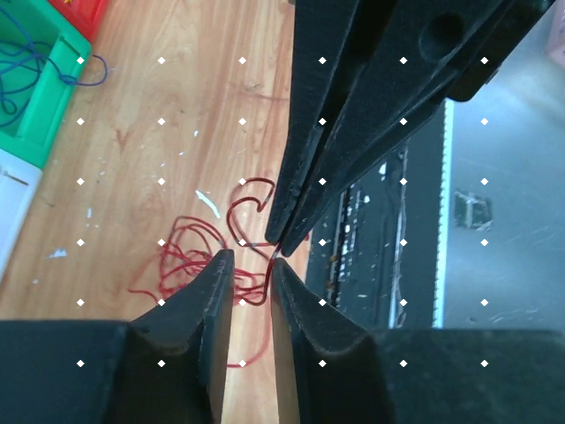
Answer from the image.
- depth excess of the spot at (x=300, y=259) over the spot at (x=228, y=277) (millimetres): 269
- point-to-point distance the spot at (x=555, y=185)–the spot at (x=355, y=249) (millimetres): 327
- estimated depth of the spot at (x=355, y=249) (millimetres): 414
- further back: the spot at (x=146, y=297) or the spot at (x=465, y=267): spot at (x=465, y=267)
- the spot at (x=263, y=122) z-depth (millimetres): 404
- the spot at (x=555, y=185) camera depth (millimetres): 541
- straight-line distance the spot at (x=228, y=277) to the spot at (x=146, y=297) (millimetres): 239
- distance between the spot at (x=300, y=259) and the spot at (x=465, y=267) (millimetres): 206
